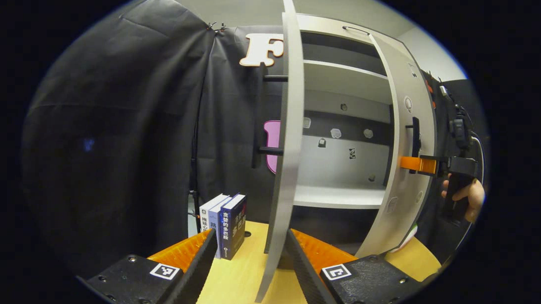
Input: the depth at the cabinet at pixel (x=347, y=130)?
Output: About 0.632 m
Input: the depth at the spot at (x=225, y=155)?
Output: About 0.698 m
Input: the depth at the spot at (x=237, y=189)?
Output: About 0.717 m
